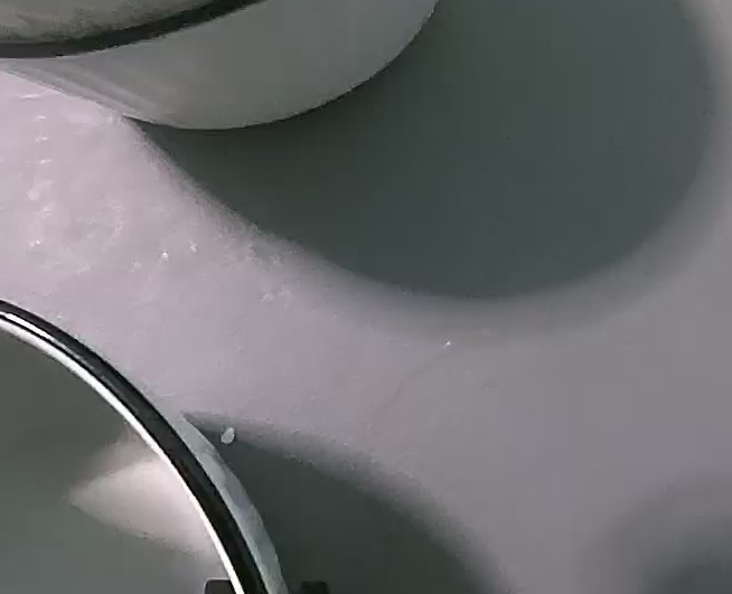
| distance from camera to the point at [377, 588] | 5.4 in. |
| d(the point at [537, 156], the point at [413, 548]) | 3.6 in. |
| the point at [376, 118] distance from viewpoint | 6.1 in. |
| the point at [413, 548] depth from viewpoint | 5.4 in. |
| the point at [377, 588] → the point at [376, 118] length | 4.1 in. |
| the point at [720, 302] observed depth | 5.6 in. |
